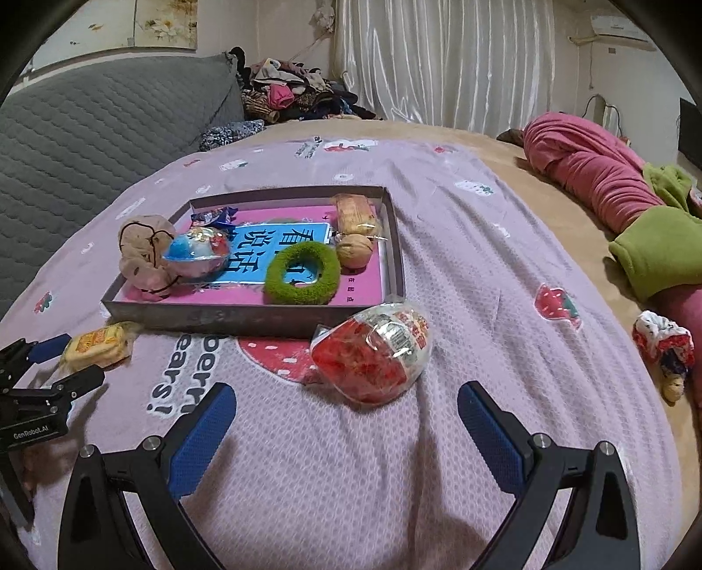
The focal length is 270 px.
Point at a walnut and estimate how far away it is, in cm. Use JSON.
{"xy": [355, 250], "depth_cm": 23.8}
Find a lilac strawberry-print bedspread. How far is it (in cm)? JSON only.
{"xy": [460, 272], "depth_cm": 24.6}
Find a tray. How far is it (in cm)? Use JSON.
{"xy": [245, 313], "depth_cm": 19.0}
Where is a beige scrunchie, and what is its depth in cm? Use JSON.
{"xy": [142, 254], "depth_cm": 23.3}
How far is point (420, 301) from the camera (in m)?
0.220
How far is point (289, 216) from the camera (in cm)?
34.1
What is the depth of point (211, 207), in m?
0.358
